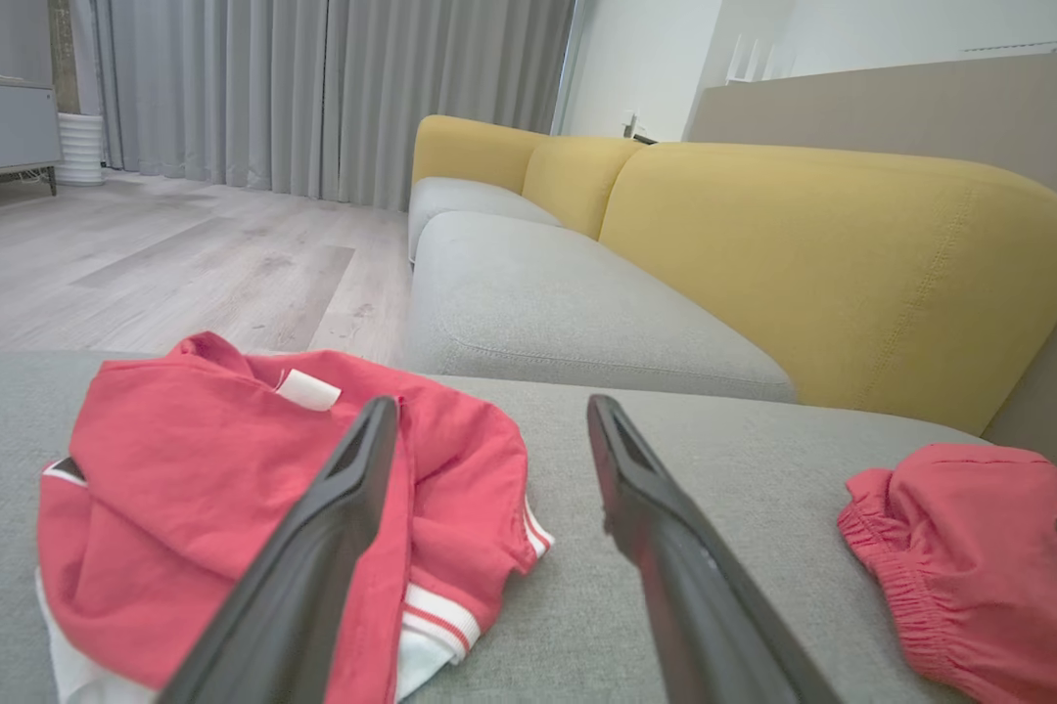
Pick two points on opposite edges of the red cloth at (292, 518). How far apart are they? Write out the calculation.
Actual size ≈ 20.6 cm
Edge pixels: (40, 500), (547, 537)
Size in the image = √((547 - 40)² + (537 - 500)²) = 508 px
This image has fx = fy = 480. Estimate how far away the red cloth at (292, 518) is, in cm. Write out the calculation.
Distance from the camera = focal length · actual size / size in the image = 480 · 20.6 / 508 = 19.5 cm
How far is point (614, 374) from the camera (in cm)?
63.2
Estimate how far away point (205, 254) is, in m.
1.767
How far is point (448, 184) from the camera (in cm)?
221.9
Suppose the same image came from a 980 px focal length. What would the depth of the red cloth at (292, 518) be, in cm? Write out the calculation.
Distance from the camera = focal length · actual size / size in the image = 980 · 20.6 / 508 = 39.7 cm
